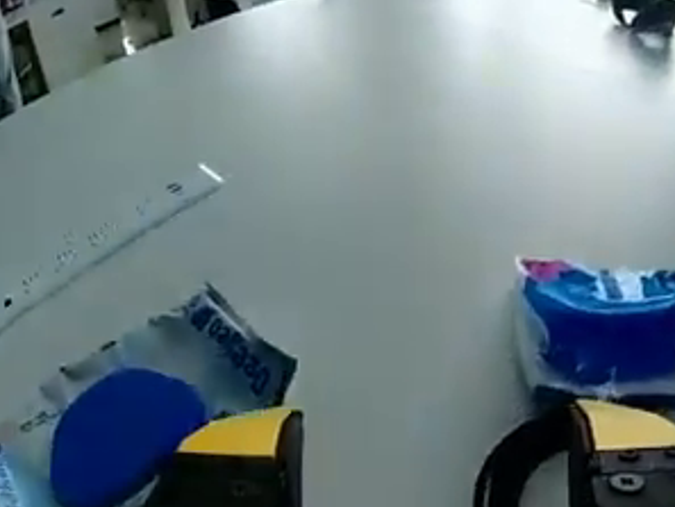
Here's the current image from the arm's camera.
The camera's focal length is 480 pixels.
Is the spot at (662, 251) out past 400 mm from the camera? -> No
the camera and the spot at (580, 110) more than 800 mm apart? -> No
the depth at the spot at (398, 64)? Tell me briefly. -> The spot at (398, 64) sits about 606 mm away.
From the camera, how far is the spot at (389, 189)? Tell me briefly. -> 398 mm.
How long would a straight line from the spot at (398, 64) to the spot at (335, 101) be? Tell me briefly. -> Best guess: 129 mm.
